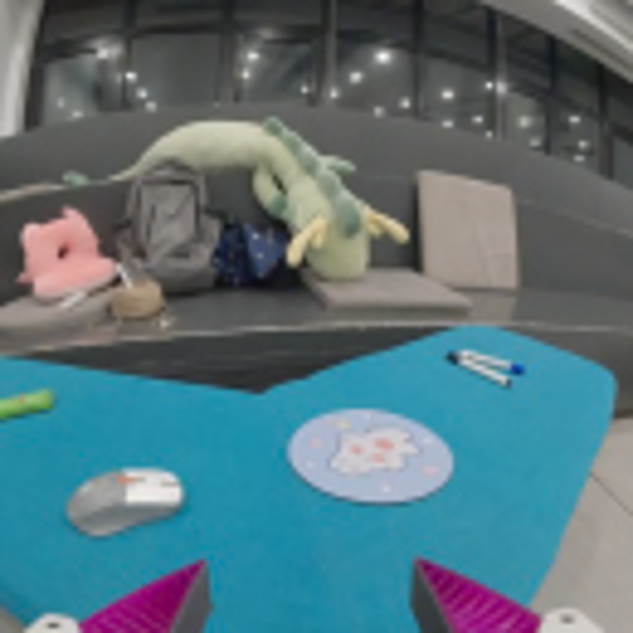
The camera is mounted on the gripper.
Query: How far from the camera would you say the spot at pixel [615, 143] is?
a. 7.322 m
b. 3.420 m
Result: b
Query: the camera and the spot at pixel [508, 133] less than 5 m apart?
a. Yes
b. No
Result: a
